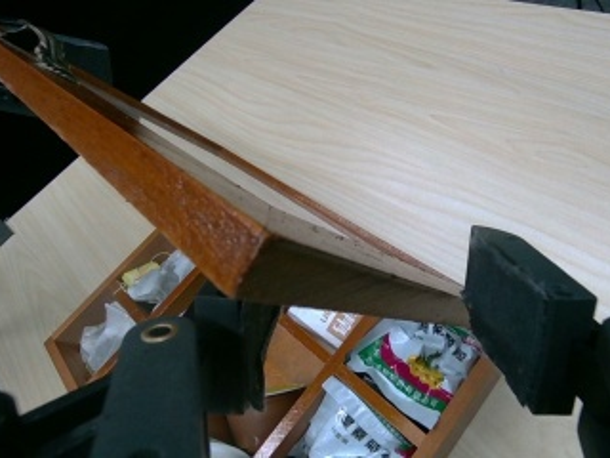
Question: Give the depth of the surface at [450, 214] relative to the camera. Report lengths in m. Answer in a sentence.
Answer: It's roughly 0.306 m from the lens.

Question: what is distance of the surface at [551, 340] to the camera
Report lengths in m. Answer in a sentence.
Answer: I'd estimate 0.065 m.

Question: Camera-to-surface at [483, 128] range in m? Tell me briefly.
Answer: Approximately 0.335 m.

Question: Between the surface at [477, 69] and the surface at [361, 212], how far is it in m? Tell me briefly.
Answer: roughly 0.181 m

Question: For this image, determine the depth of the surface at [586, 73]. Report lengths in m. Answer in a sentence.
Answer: I'd estimate 0.326 m.

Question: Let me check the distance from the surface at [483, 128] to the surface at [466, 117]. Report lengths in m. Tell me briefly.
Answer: Roughly 0.021 m.

